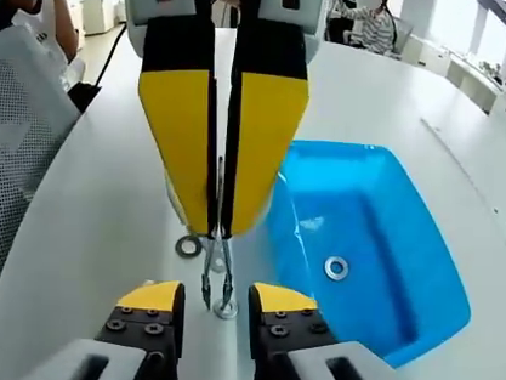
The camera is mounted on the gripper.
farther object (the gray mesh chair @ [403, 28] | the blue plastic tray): the gray mesh chair
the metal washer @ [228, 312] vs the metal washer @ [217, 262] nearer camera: the metal washer @ [228, 312]
